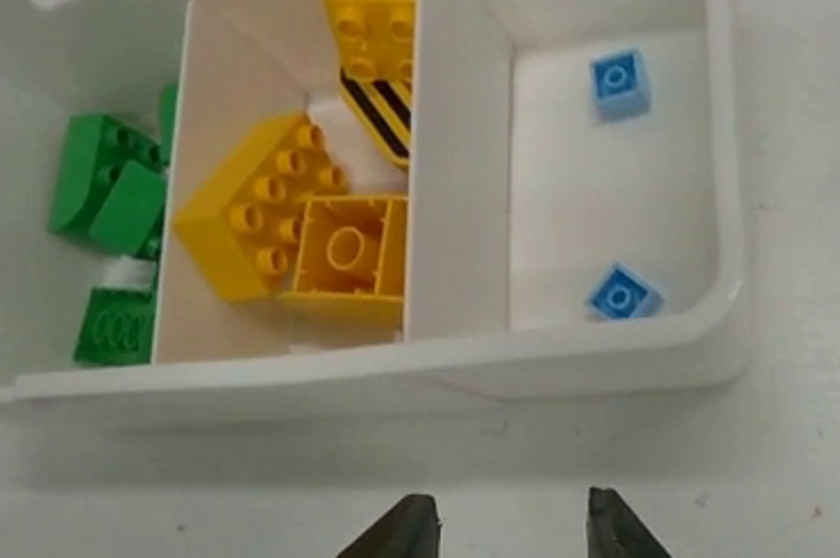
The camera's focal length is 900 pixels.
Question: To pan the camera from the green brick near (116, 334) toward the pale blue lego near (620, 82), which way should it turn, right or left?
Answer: right

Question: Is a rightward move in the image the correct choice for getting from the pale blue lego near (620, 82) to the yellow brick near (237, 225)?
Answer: no

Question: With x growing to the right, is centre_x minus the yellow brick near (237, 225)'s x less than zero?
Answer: no

